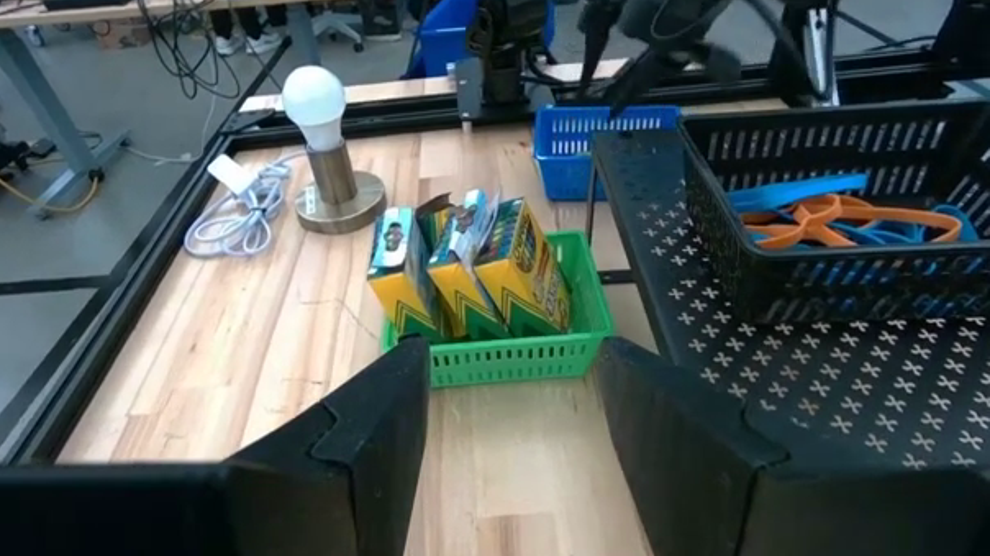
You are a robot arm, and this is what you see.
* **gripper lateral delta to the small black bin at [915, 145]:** 236 mm to the right
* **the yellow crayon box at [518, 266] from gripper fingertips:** 242 mm
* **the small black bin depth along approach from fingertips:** 202 mm
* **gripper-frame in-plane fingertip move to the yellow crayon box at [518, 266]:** 21 mm to the right, 60 mm down
